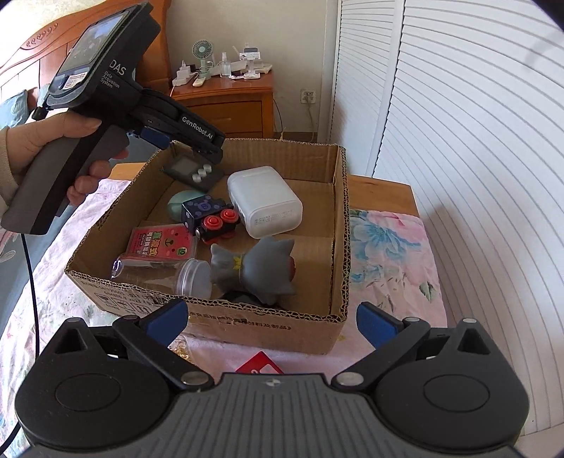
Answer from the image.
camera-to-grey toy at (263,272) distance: 9 inches
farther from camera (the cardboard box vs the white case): the white case
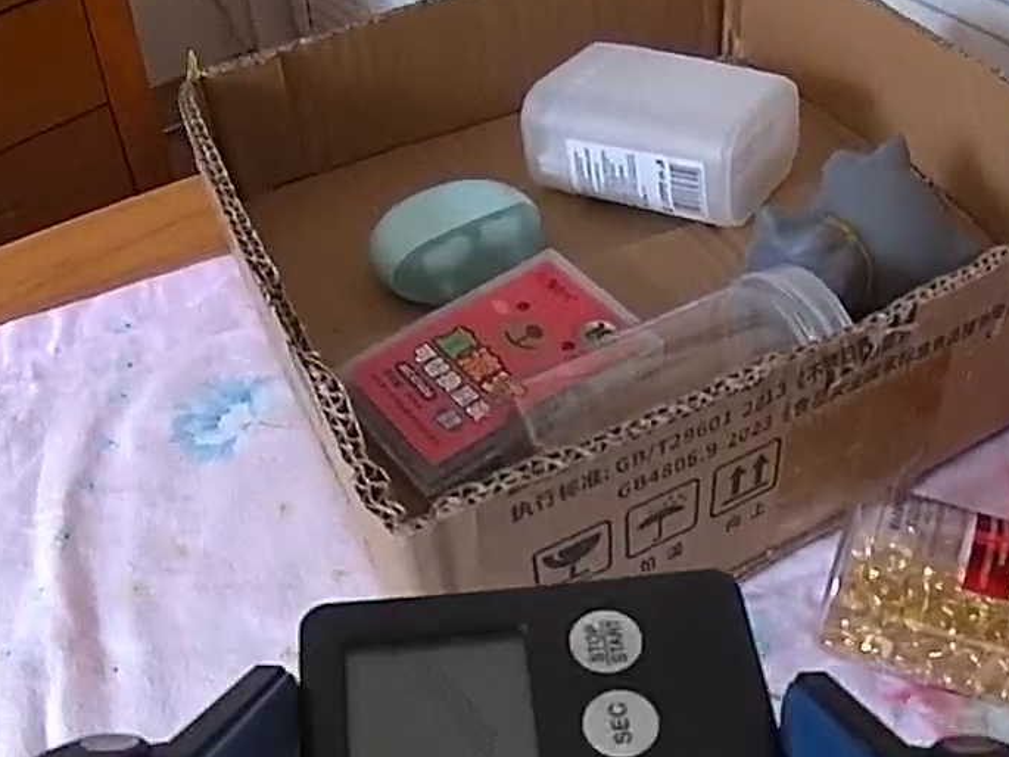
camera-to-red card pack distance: 12 inches
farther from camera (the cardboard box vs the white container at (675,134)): the cardboard box
